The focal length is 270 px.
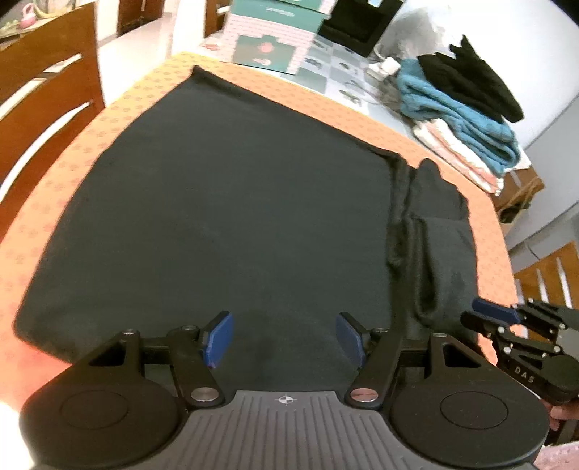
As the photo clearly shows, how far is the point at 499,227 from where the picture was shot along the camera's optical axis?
0.509 m

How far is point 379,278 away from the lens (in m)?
0.292

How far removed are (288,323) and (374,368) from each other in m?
0.164

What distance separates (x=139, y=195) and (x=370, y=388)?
0.255 metres

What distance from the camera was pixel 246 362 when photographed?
0.672ft

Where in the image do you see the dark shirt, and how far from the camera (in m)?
[224,217], 0.258 m

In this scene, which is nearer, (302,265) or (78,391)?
(78,391)

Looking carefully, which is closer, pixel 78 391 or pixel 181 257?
pixel 78 391

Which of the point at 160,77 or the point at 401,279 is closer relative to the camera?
the point at 401,279

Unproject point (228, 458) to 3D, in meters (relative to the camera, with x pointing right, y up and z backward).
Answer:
(-0.011, -0.038, -0.039)

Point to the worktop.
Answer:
(119, 109)

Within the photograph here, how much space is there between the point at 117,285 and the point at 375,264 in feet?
0.863

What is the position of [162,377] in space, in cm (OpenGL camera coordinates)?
(-9.3, -9.4, -17.4)

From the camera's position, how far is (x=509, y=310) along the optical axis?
7.62 inches

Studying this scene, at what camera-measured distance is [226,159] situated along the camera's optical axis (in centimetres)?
29.1

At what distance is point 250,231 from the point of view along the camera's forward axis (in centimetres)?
26.1

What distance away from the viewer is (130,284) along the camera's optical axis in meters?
0.198

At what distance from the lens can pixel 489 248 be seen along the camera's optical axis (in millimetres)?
440

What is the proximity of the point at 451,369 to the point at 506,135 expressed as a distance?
629 millimetres
